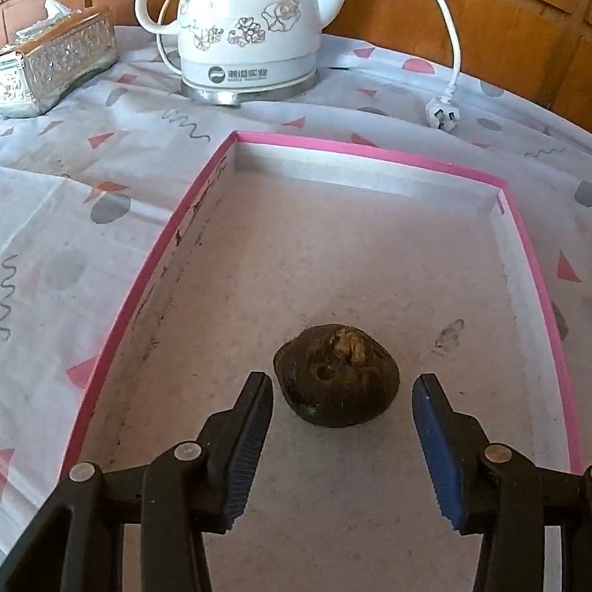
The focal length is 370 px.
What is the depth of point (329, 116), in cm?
28.4
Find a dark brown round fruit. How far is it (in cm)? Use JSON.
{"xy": [338, 378], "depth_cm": 12.7}
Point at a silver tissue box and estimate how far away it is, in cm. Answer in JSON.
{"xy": [82, 33], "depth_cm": 29.8}
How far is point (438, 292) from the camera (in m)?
0.19
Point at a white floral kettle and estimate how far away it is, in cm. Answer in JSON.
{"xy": [255, 11], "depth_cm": 24.5}
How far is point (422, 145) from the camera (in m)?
0.27
